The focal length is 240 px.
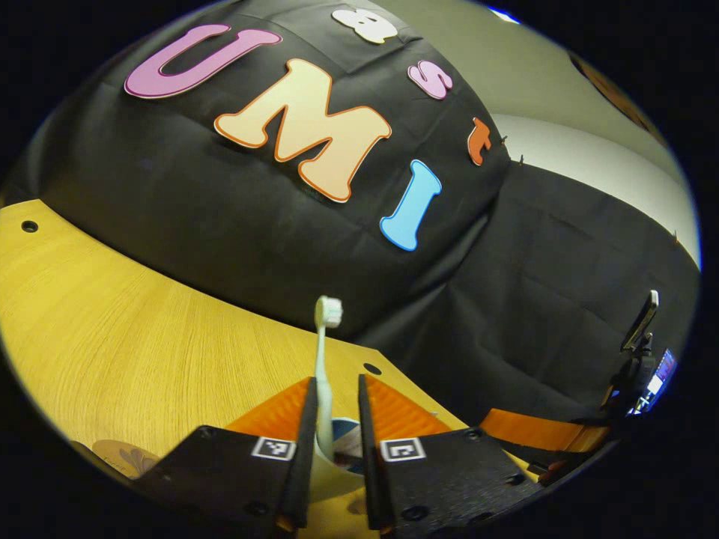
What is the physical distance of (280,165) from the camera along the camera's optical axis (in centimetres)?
43.3

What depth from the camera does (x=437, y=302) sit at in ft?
2.95

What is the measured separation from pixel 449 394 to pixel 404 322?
35.9cm

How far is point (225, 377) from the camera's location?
0.842ft

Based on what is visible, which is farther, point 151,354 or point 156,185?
point 156,185

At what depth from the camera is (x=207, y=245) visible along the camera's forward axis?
0.41 m

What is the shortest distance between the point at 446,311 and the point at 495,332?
223 mm

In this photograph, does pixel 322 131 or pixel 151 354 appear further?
pixel 322 131

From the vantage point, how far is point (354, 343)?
2.479ft

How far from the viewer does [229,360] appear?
0.984ft

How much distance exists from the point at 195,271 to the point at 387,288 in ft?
1.77

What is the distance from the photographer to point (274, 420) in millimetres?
82

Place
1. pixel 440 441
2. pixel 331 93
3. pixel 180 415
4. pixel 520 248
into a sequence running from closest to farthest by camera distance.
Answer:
pixel 440 441, pixel 180 415, pixel 331 93, pixel 520 248

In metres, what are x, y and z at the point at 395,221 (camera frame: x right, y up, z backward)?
(0.100, 0.153, -0.654)

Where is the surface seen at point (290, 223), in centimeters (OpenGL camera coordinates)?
(-14.8, 11.5, -49.8)

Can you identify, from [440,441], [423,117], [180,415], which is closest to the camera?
[440,441]

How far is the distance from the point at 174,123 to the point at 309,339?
0.64 m

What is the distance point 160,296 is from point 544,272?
1.08 metres

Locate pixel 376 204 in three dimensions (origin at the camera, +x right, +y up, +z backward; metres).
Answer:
(0.045, 0.192, -0.605)

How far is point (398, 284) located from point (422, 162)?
44.4 centimetres

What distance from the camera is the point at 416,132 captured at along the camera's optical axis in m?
0.59

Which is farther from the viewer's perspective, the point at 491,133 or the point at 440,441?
the point at 491,133

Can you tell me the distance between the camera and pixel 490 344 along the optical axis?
0.71m
